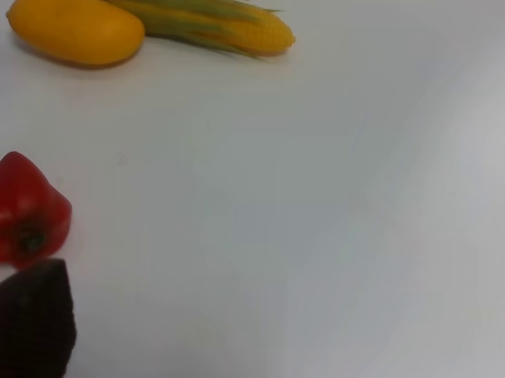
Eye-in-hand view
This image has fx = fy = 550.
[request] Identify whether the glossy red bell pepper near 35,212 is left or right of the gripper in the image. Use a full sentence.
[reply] With respect to the fingers, the glossy red bell pepper near 35,212 is located on the left.
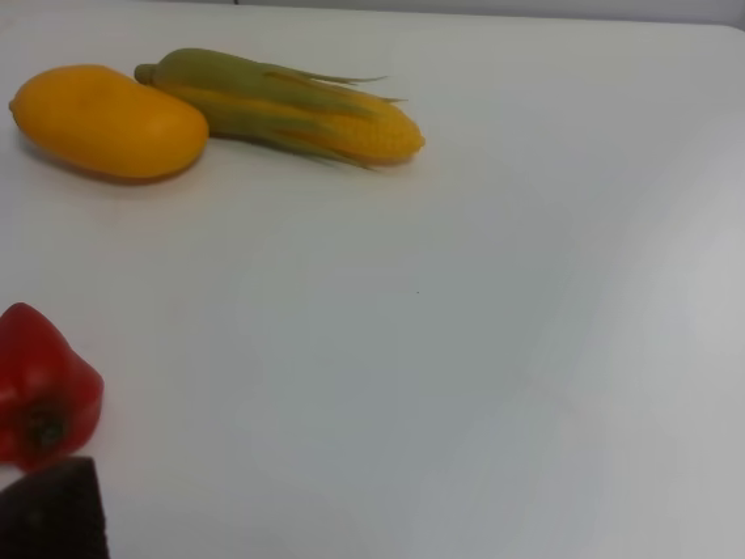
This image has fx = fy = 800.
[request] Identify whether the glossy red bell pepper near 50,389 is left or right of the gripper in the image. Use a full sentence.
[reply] With respect to the fingers, the glossy red bell pepper near 50,389 is located on the left.
